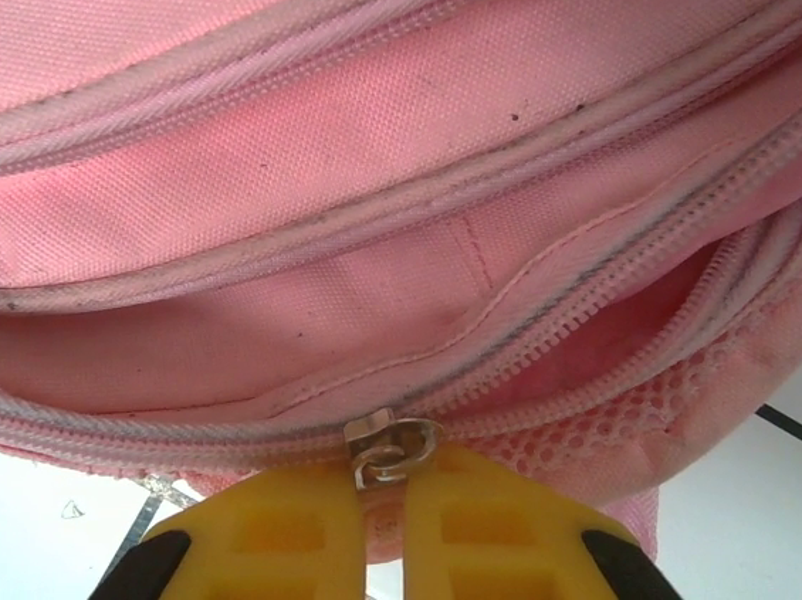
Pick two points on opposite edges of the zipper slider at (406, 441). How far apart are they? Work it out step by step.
Actual span ≈ 1.4 cm
Edge pixels: (349, 456), (441, 433)
Span in the image = sqrt((441 - 349)^2 + (456 - 433)^2) = 95 px
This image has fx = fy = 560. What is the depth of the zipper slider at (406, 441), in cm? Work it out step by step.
Distance from the camera = focal length * actual span / span in the image = 560 * 1.4 / 95 = 8.3 cm
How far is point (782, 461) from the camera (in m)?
0.154
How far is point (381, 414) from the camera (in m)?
0.079
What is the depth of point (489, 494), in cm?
7.1
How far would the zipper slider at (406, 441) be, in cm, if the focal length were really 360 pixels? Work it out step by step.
Distance from the camera = focal length * actual span / span in the image = 360 * 1.4 / 95 = 5.3 cm
